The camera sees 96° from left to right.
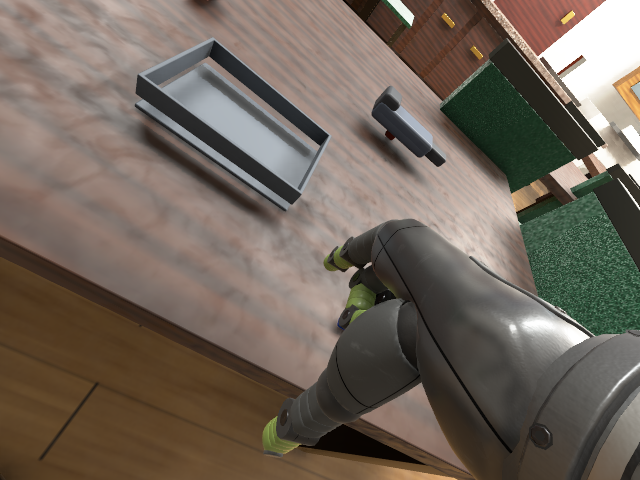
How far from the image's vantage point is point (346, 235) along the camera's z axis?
0.370 m

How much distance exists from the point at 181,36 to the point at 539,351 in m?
0.470

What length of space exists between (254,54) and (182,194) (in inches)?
11.66

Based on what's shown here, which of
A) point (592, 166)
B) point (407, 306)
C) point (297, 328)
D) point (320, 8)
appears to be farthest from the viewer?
point (592, 166)

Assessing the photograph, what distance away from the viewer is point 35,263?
0.659 ft

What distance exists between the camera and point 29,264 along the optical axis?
206 mm

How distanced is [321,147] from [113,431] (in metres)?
0.844

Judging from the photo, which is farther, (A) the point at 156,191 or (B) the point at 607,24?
(B) the point at 607,24

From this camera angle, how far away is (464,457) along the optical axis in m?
0.070

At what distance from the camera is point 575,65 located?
3.266m

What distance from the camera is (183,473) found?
73.9 cm

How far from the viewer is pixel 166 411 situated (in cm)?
77.5

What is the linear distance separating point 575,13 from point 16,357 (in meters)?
5.590

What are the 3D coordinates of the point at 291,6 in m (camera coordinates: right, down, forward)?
(-0.059, -0.482, 0.592)

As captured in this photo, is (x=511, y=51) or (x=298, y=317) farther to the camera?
(x=511, y=51)

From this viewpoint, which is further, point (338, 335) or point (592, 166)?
point (592, 166)

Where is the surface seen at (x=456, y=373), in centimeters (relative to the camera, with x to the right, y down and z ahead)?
(3.3, 3.3, 7.0)

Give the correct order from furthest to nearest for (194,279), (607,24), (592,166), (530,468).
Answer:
(607,24), (592,166), (194,279), (530,468)

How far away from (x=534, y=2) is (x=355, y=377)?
5.187 meters

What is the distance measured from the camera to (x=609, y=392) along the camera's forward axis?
0.160 feet

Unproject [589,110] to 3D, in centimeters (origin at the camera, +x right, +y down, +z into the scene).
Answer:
(331.1, -159.1, 352.5)

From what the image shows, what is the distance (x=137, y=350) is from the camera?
2.621 feet

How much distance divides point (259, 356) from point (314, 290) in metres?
0.089
